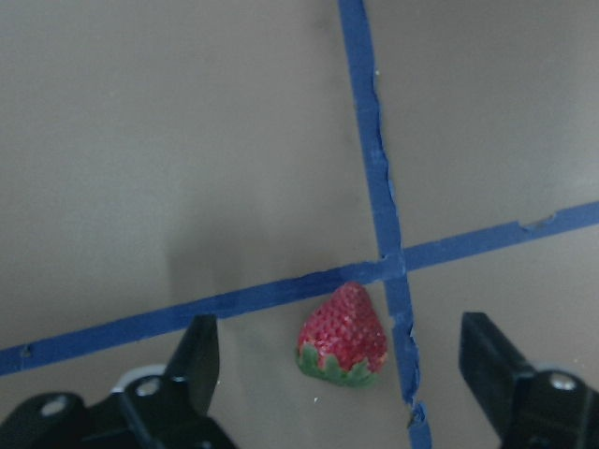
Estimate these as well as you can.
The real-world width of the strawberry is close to 0.029 m.
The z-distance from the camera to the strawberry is 0.145 m.
